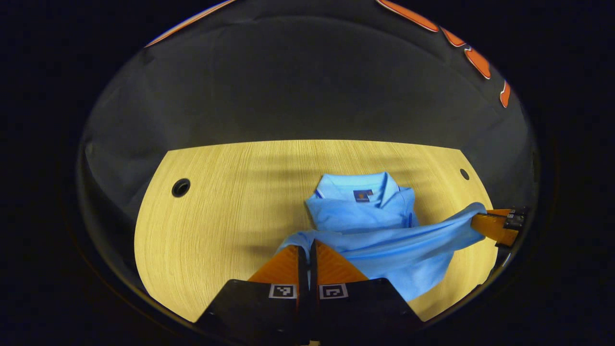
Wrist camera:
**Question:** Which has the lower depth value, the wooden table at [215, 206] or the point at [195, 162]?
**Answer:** The wooden table at [215, 206] is in front.

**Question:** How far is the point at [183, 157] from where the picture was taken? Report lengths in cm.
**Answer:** Estimated at 33.4cm.

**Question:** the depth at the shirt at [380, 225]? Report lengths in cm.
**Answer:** I'd say 22.7cm.

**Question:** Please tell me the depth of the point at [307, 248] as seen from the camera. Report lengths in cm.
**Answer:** The point at [307, 248] sits about 12.1cm away.

